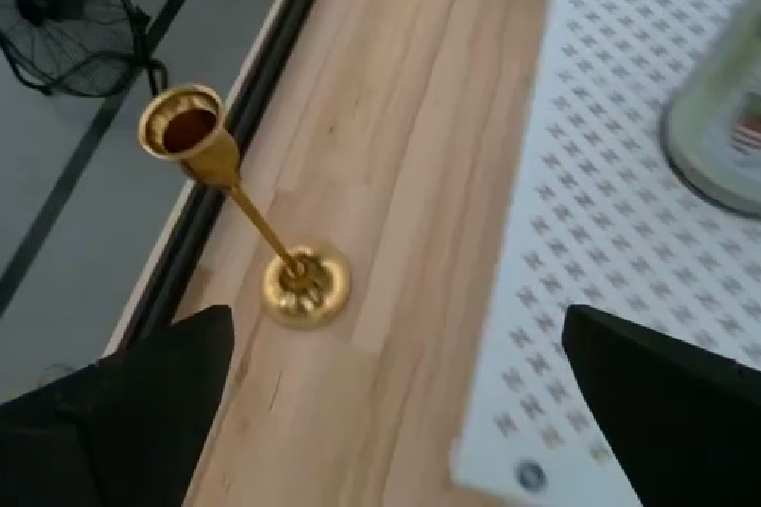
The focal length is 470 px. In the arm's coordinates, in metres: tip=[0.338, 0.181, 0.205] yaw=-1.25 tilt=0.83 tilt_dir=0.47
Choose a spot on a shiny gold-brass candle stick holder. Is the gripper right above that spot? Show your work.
Shiny gold-brass candle stick holder: at (186, 136)
Where the gripper would land: (432, 430)
Gap right in the picture: about -0.084 m
Gap up in the picture: about 0.090 m
Picture right, in the arm's axes = (cos(yaw), sin(yaw)) = (cos(-1.25), sin(-1.25)) = (0.315, -0.949)
Picture up, in the arm's axes = (-sin(yaw), cos(yaw)) = (0.949, 0.315)
Move = gap right * picture right + gap up * picture up = -0.084 * (0.315, -0.949) + 0.090 * (0.949, 0.315) = (0.059, 0.108) m
New position = tip + move = (0.338, 0.181) + (0.059, 0.108) = (0.397, 0.289) m
Length of the move = sqrt(0.059^2 + 0.108^2) = 0.123 m
Lined up (within 0.02 m)? 0.123 >= 0.02, so no
